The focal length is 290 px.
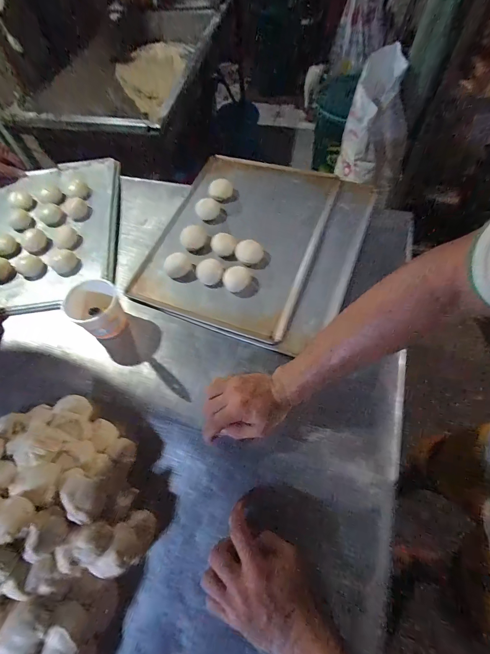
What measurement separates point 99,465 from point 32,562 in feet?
0.376

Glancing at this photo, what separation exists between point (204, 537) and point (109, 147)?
4.464 ft

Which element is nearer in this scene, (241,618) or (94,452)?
(241,618)

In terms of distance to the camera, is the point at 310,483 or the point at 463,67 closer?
the point at 310,483

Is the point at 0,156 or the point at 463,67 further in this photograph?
the point at 463,67

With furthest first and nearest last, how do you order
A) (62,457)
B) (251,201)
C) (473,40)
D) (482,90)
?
(482,90) > (473,40) > (251,201) > (62,457)

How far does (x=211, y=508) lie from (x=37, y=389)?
0.371m

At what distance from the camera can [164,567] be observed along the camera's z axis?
372 mm

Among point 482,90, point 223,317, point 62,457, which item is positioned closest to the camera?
point 62,457

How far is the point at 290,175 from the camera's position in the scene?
0.692m

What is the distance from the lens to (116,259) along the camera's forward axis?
645 millimetres

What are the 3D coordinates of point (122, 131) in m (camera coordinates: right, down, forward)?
(-0.449, -0.715, 1.103)

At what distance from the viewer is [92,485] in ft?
1.209

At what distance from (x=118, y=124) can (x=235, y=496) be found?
49.81 inches

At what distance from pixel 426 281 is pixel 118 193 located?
71.2 cm

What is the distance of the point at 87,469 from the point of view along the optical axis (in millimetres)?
379

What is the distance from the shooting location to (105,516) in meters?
0.360

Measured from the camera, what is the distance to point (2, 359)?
53.4 centimetres

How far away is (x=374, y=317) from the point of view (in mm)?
349

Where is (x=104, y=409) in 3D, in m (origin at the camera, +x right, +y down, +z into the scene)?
(-0.226, 0.134, 0.460)

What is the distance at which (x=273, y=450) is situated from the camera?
1.398ft

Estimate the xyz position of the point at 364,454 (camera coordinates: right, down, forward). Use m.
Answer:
(0.171, 0.182, 0.413)

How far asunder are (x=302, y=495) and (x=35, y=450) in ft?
1.184
